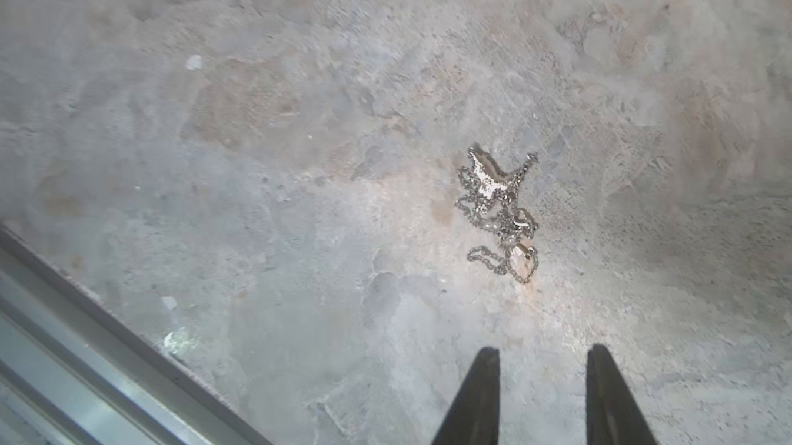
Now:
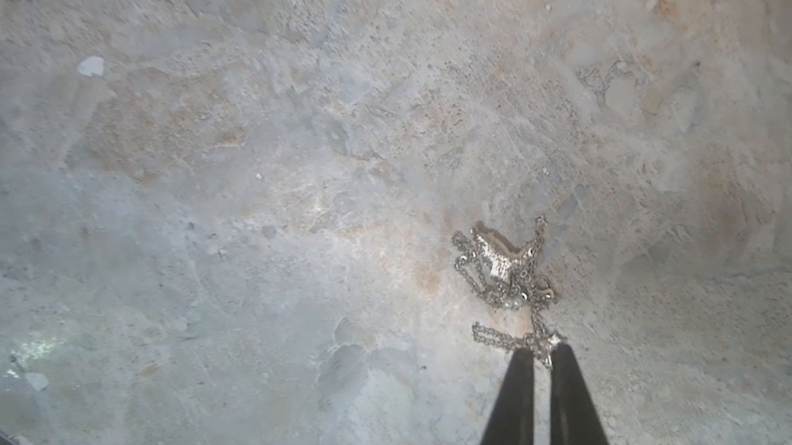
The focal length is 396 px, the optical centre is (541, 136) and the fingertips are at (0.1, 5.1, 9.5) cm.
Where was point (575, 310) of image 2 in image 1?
[568, 238]
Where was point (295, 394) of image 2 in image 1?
[345, 313]
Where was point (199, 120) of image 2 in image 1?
[267, 96]
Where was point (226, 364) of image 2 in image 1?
[294, 289]
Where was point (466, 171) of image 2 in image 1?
[468, 121]
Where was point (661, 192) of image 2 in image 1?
[640, 128]
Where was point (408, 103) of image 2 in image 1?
[419, 67]
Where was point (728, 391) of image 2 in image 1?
[719, 313]
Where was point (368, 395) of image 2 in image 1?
[401, 315]
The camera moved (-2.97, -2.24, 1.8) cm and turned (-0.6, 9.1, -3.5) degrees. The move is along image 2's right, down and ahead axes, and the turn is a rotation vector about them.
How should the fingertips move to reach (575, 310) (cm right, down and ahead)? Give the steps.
Match in image 1: (568, 238)
Lens distortion: small
Without the rotation = (568, 238) rotated by (0.6, -9.1, 3.5) degrees = (499, 233)
Parallax in y = 233 − 310 = -77 px
Pixels from centre = 233 − 136 = 97 px
Depth = (focal length × move down − pixels from centre × move ahead) / parallax = (396 × (-2.24) − 97 × 1.8) / (-77) = (-887.04 − 174.6) / (-77) = -1061.64 / (-77) = 13.8 cm
Right of the camera ≈ 1.2 cm
Down from the camera ≈ 5.6 cm
From the fingertips = (right, down, depth) − fingertips = (1.2, 5.6, 13.8) − (0.1, 5.1, 9.5) = (1.1, 0.5, 4.3) cm
If I closed now, would that point be between the fingertips? no
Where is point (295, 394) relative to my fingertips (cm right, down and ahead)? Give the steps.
Match in image 1: (345, 313)
Lens distortion: small
Without the rotation = (345, 313) rotated by (0.6, -9.1, 3.5) degrees = (249, 310)
Parallax in y = 310 − 394 = -84 px
Pixels from centre = 310 − 136 = 174 px
Depth = (focal length × move down − pixels from centre × move ahead) / parallax = (396 × (-2.24) − 174 × 1.8) / (-84) = (-887.04 − 313.2) / (-84) = -1200.24 / (-84) = 14.3 cm
Right of the camera ≈ -8.9 cm
Down from the camera ≈ 8.6 cm
From the fingertips = (right, down, depth) − fingertips = (-8.9, 8.6, 14.3) − (0.1, 5.1, 9.5) = (-9.0, 3.5, 4.8) cm
If I closed now, would that point be between the fingertips? no
